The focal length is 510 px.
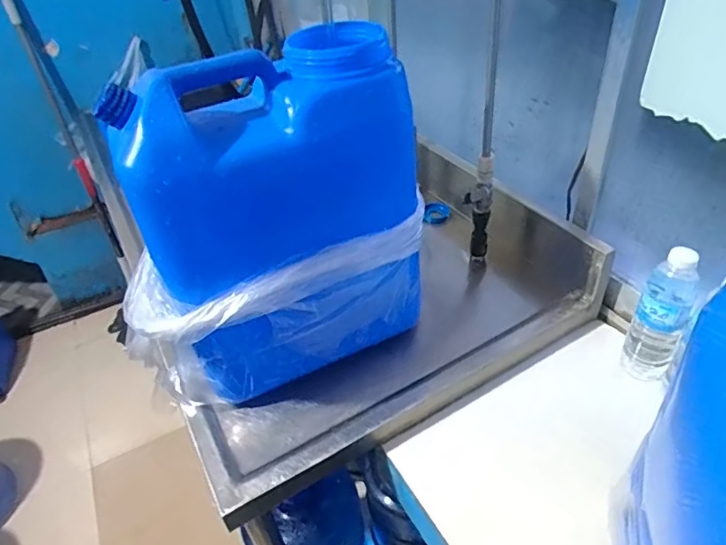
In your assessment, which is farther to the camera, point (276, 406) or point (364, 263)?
point (276, 406)

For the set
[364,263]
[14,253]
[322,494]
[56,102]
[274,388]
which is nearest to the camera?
[364,263]

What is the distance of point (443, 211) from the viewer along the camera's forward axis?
3.338 feet

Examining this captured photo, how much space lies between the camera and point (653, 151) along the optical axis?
66.7 cm

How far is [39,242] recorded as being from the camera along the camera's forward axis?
2.35 metres

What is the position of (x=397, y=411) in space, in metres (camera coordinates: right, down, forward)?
(0.046, 0.183, 0.683)

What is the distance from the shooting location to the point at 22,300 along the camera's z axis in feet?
8.14

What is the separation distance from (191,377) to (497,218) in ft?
1.92

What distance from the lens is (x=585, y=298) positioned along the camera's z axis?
78.8cm

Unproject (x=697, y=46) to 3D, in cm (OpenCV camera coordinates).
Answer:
(37.8, -25.5, 57.3)

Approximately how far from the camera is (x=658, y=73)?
24.50 inches

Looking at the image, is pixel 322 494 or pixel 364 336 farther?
pixel 322 494

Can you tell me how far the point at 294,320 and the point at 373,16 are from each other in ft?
2.87

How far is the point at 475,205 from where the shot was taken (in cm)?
82.9

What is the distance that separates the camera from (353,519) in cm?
112.0

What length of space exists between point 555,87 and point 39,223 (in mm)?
2244

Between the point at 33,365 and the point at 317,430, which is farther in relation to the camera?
the point at 33,365

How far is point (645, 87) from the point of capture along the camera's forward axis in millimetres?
641

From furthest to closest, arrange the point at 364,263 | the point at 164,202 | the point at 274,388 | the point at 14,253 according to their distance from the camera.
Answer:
the point at 14,253 → the point at 274,388 → the point at 364,263 → the point at 164,202

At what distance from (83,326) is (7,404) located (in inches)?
15.54

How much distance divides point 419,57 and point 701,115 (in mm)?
862

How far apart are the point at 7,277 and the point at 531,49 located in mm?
2532

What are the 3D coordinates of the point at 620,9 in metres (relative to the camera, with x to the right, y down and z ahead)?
(0.311, -0.317, 0.612)
